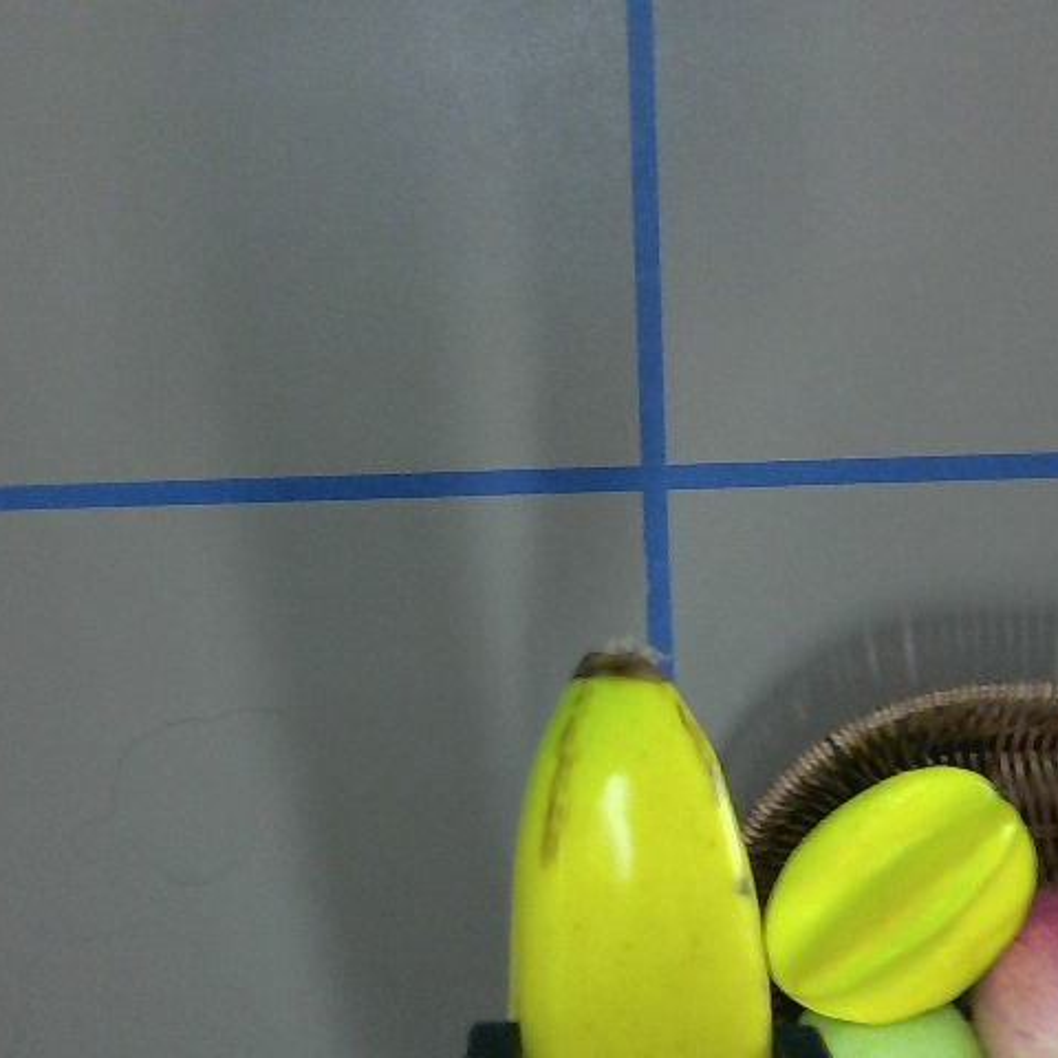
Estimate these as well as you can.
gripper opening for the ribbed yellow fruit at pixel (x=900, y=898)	10.0 centimeters
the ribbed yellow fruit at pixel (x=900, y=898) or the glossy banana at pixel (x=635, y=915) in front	The glossy banana
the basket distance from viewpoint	38.4 centimeters
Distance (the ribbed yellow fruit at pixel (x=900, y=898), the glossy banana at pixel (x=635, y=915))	23.8 centimeters
